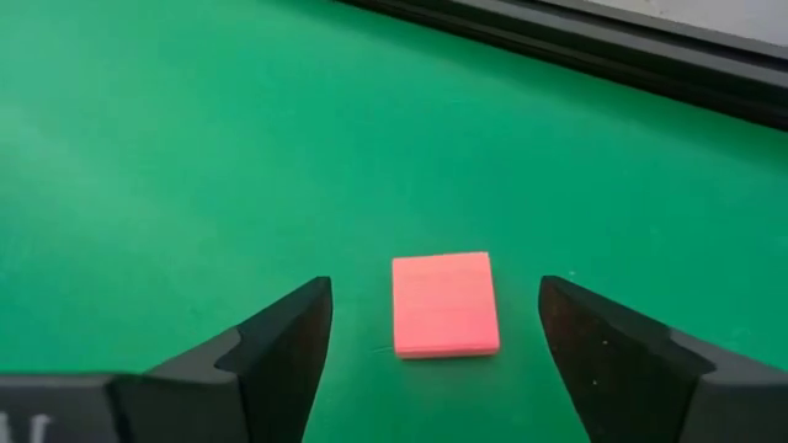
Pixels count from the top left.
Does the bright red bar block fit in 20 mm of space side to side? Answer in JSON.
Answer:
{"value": false}
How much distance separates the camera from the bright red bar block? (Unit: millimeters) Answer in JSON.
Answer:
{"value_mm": 128}
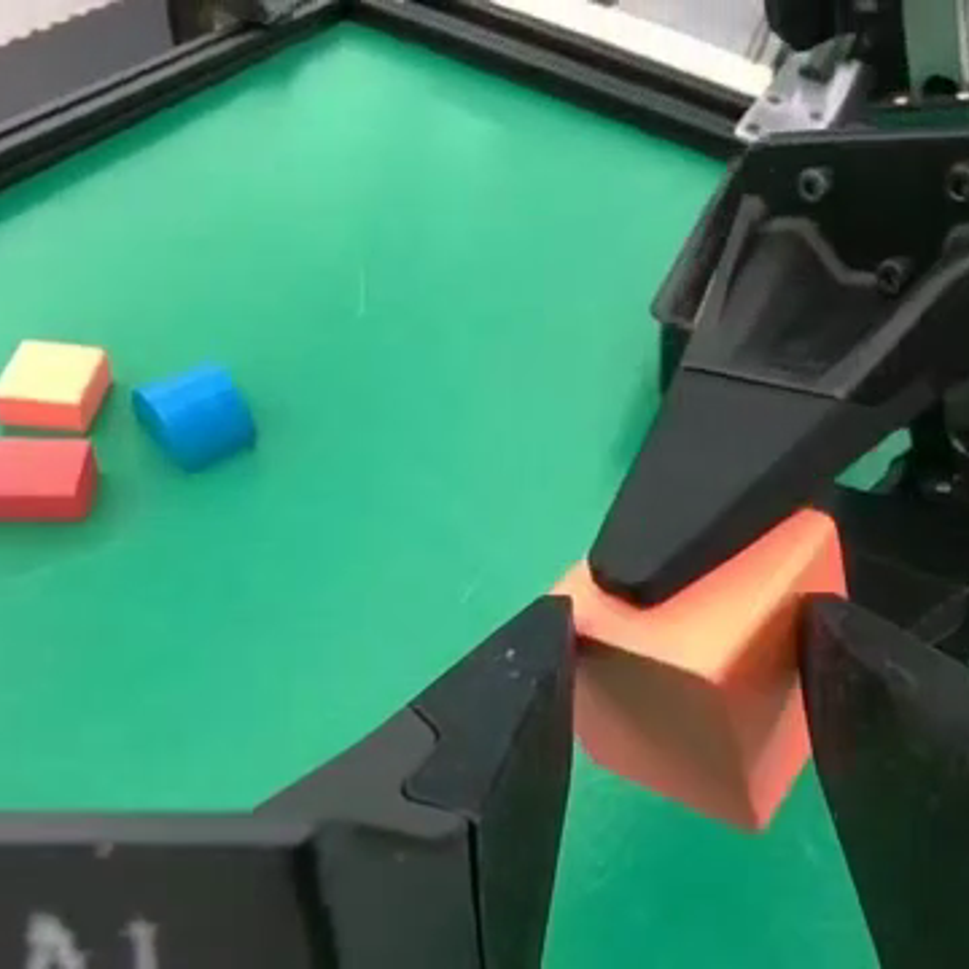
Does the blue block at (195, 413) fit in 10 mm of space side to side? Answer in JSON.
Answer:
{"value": false}
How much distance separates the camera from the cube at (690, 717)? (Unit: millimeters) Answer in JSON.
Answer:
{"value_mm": 103}
